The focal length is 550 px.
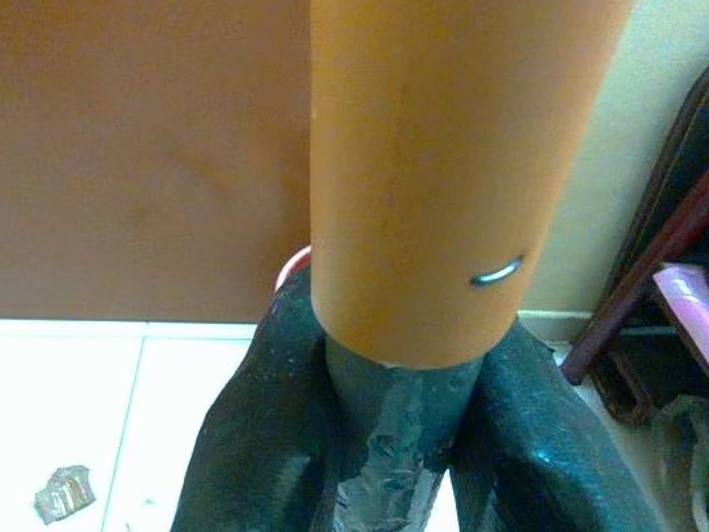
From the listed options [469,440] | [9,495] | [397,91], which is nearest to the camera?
[397,91]

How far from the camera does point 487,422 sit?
6.6 cm

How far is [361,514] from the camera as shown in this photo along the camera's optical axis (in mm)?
87

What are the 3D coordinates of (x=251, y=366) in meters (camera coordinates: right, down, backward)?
(-0.013, 0.013, -0.069)

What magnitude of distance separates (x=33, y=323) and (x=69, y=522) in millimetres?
353

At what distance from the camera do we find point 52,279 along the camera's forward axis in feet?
2.801

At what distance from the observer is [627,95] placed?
78.4 cm

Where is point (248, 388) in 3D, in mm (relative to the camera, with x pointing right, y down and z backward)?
(-13, 15, -65)

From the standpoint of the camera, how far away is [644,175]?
883 mm

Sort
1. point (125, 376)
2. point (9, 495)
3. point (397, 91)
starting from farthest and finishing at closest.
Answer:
point (125, 376)
point (9, 495)
point (397, 91)

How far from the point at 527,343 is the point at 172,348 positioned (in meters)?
0.901

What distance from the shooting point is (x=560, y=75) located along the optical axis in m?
0.051

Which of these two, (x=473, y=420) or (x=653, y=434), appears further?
(x=653, y=434)

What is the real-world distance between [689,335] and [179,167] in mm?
750

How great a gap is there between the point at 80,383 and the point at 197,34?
1.819ft

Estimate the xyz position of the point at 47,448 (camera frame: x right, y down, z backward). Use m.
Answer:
(-0.441, 0.263, -0.759)

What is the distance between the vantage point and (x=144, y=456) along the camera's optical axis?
77.4 cm

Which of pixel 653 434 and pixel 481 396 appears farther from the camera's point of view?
pixel 653 434

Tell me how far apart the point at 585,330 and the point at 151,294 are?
0.767 metres

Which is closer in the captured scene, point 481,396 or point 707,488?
point 481,396

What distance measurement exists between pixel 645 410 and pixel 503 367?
3.280ft

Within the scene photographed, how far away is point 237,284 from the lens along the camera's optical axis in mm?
918

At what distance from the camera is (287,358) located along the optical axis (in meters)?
0.068
